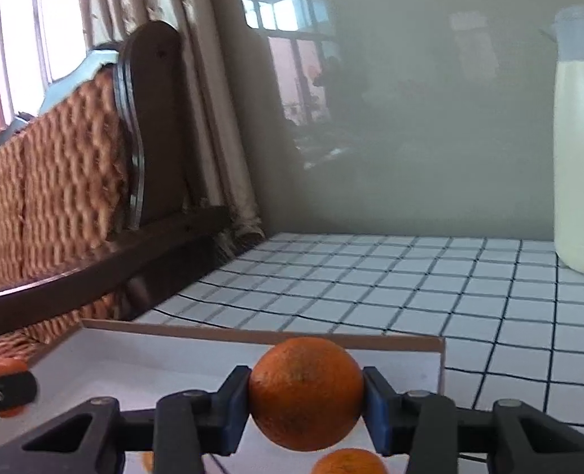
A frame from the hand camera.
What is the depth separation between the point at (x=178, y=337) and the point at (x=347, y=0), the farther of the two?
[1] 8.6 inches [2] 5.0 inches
[1] 8.6 inches
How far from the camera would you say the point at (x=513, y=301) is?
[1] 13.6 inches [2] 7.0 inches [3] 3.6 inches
[1] 13.6 inches
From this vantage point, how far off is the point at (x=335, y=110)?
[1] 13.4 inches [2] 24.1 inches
[2] 24.1 inches
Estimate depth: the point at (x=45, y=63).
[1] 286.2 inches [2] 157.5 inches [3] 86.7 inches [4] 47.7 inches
[4] 47.7 inches
